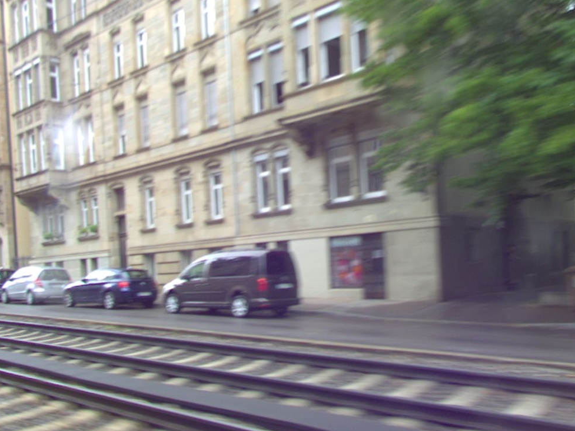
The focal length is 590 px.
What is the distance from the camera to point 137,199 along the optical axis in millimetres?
27120

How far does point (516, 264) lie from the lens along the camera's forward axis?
2128cm

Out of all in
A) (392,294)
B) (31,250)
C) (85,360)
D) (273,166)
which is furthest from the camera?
(31,250)

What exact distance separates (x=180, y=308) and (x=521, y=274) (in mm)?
12480

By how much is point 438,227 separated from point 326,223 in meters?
4.10

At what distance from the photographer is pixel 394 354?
7.98 meters

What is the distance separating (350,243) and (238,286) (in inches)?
192

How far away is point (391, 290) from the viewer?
58.6ft

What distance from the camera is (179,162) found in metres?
24.9

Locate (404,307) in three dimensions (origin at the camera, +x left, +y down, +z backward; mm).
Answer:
(-3396, 2581, -16850)

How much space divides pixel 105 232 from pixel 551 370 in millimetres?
25284

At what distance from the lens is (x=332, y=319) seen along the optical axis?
1570cm

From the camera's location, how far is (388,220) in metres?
18.1

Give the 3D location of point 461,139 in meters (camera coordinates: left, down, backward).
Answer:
(-3.28, -1.38, -11.16)

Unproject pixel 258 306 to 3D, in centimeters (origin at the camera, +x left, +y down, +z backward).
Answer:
(77, 231, -1522)

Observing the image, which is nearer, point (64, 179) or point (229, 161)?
point (229, 161)

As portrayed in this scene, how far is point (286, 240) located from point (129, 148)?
10733 millimetres

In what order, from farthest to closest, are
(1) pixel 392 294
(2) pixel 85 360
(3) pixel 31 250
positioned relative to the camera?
(3) pixel 31 250, (1) pixel 392 294, (2) pixel 85 360

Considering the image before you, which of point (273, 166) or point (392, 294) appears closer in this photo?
point (392, 294)

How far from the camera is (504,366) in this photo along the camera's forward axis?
698 centimetres

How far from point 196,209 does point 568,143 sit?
1677 cm

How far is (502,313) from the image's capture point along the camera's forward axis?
569 inches
